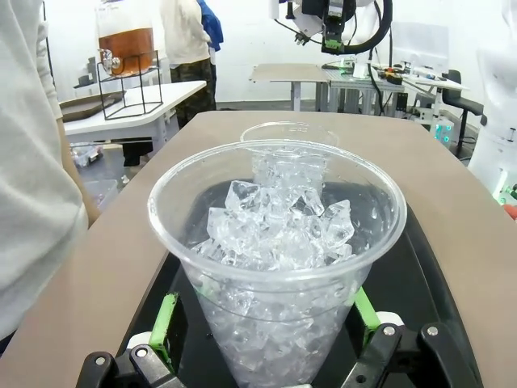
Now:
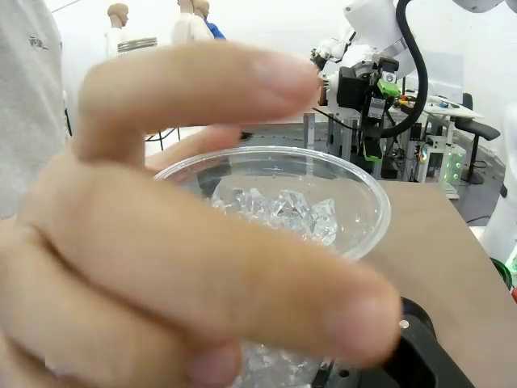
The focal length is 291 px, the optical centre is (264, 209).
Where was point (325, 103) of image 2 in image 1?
[292, 17]
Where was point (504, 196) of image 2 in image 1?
[484, 125]
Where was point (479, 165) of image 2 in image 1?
[467, 140]
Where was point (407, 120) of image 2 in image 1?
[375, 37]
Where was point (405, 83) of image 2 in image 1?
[392, 56]
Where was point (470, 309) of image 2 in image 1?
[455, 206]
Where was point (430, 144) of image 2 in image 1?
[417, 115]
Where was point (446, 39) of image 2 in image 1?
[435, 19]
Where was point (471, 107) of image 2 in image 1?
[459, 83]
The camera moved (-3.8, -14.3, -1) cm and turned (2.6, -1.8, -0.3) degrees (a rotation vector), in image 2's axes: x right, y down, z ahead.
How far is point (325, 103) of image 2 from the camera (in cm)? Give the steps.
Same point in image 1: (292, 17)
Lens distortion: too large to triangulate
Depth by eye ≈ 47.0 cm
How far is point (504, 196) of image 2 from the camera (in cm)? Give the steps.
Same point in image 1: (484, 125)
Lens distortion: too large to triangulate
Depth by eye ≈ 53.2 cm
